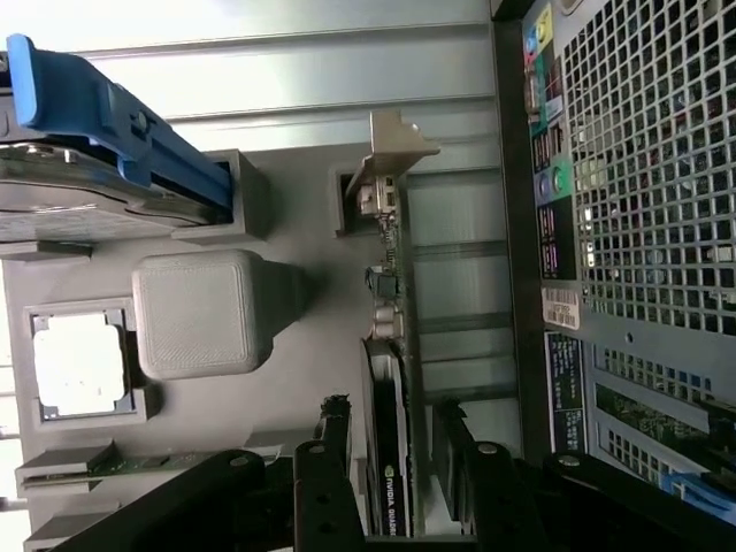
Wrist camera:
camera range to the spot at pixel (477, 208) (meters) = 0.247
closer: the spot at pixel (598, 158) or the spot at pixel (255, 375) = spot at pixel (598, 158)
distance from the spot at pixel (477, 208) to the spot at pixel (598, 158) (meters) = 0.080
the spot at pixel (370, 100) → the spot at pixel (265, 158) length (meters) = 0.066
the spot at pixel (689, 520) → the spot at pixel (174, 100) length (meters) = 0.272
